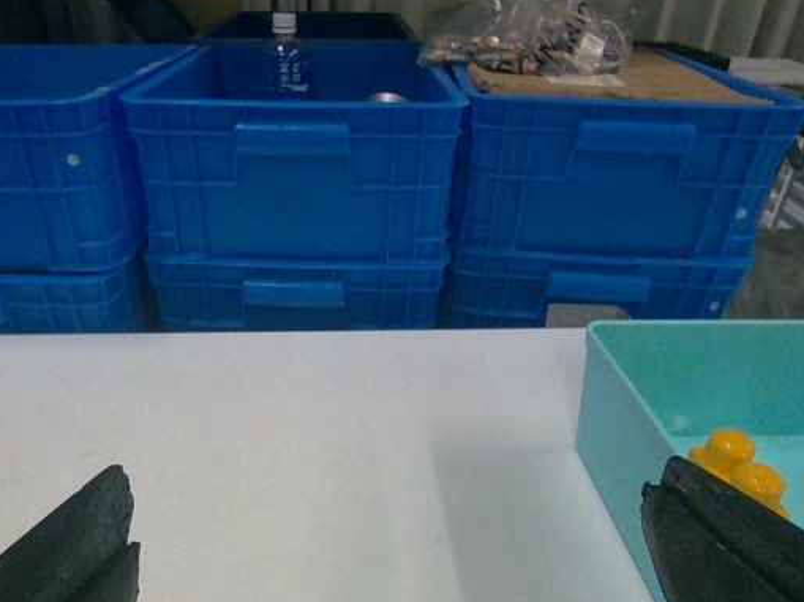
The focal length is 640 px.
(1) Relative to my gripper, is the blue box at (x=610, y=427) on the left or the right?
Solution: right
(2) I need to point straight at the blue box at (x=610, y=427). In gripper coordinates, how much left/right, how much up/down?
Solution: 0.166 m to the right and 0.193 m down
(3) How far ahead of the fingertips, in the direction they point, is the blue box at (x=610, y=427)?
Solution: around 0.246 m
